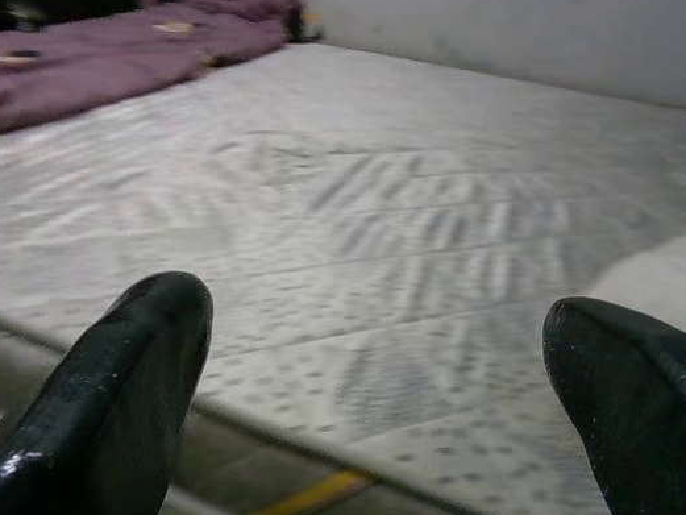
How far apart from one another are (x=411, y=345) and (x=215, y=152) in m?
0.458

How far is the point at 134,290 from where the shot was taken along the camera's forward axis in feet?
0.292

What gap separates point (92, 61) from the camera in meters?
0.994

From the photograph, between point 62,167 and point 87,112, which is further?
point 87,112

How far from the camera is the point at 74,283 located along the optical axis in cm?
45.6

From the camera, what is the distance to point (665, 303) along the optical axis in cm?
32.5

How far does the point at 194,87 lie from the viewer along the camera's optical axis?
1027 mm

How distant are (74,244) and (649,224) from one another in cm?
68.5

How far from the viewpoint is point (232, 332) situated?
0.417 meters

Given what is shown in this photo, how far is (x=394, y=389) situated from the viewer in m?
0.380

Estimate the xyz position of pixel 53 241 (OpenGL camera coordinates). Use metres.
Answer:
(-0.275, 0.015, -0.510)

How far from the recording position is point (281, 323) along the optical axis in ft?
1.420

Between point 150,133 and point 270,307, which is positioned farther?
point 150,133

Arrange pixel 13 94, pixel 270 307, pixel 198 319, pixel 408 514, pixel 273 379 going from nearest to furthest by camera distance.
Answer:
pixel 198 319 < pixel 408 514 < pixel 273 379 < pixel 270 307 < pixel 13 94

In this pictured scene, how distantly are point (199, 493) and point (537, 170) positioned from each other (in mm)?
685

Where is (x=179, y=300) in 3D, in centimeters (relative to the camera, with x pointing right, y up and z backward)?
(-2.7, -0.7, -8.9)

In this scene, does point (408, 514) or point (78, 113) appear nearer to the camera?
point (408, 514)

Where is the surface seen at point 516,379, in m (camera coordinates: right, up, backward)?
(0.132, -0.093, -0.401)

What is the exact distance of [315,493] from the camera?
0.327 metres

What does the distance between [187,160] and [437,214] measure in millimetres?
336

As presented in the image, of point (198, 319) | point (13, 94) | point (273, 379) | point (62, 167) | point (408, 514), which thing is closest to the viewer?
point (198, 319)

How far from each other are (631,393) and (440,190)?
2.143 feet

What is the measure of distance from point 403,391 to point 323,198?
12.90 inches
